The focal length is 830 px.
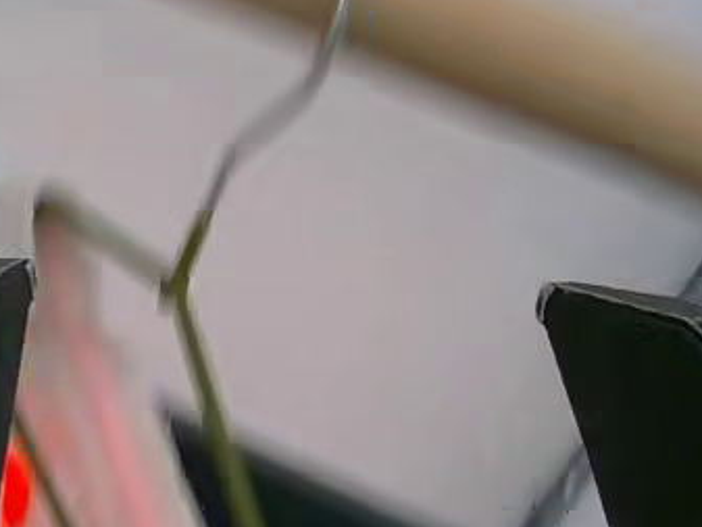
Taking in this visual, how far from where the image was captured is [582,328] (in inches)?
4.11

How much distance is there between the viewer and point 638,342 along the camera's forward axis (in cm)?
9.2

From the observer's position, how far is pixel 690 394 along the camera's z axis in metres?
0.083

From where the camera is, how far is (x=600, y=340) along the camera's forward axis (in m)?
0.100

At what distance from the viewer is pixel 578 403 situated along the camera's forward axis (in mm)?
105
